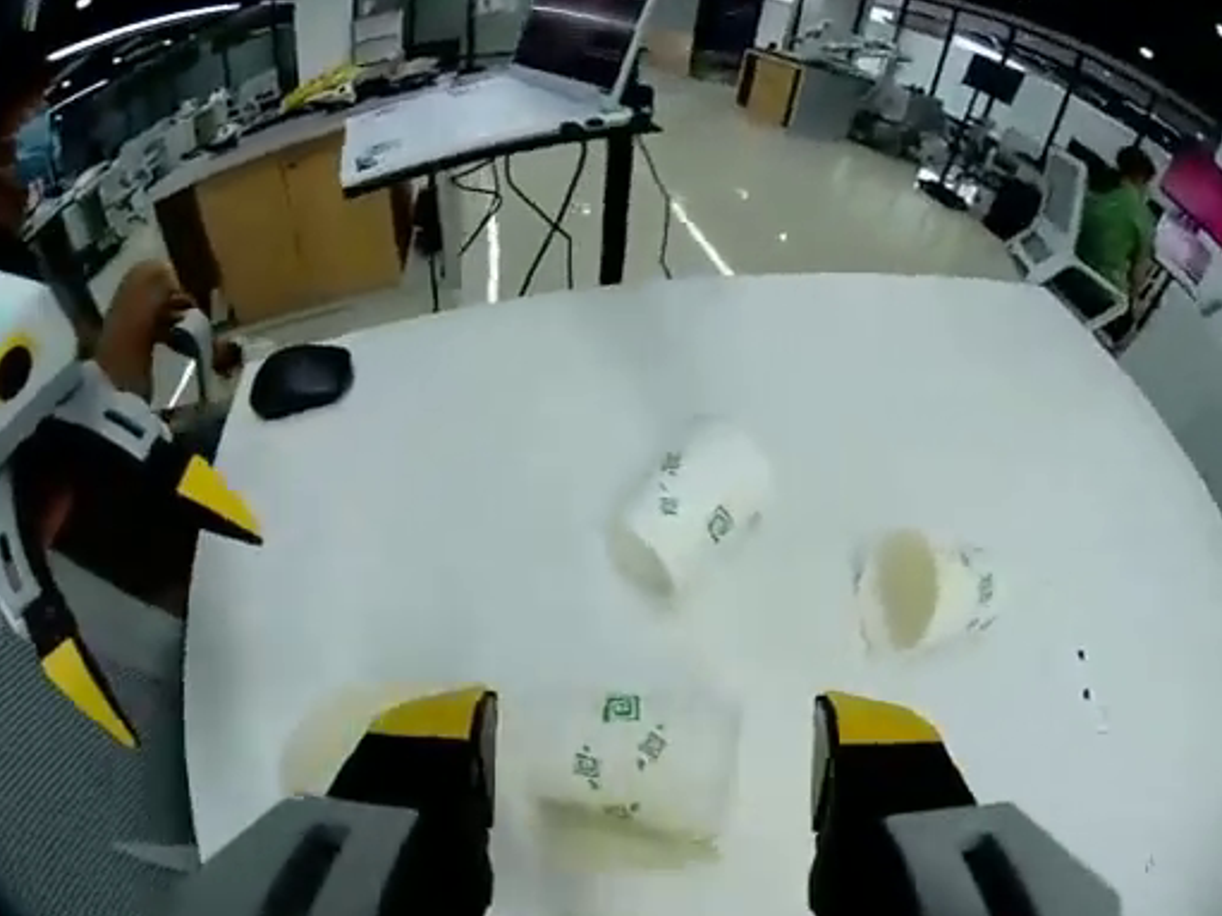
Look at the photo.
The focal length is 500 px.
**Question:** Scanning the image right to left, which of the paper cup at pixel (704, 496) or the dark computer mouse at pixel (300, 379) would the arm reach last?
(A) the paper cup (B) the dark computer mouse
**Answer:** B

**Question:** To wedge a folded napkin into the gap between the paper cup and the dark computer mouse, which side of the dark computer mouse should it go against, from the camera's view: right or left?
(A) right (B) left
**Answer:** A

